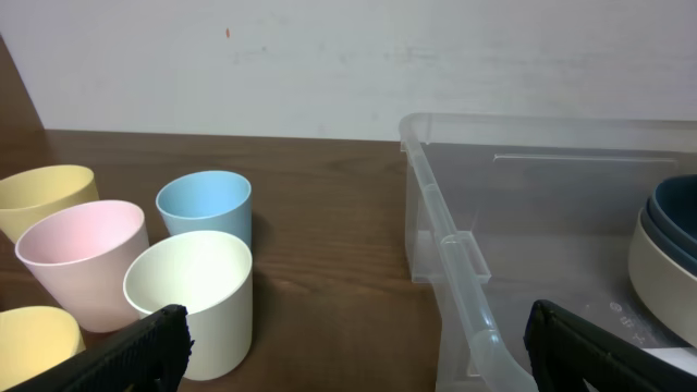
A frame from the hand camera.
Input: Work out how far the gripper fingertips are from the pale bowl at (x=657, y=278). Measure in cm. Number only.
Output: 30.1
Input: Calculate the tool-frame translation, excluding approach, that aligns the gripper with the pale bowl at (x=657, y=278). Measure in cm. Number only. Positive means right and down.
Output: (24.0, 10.5)
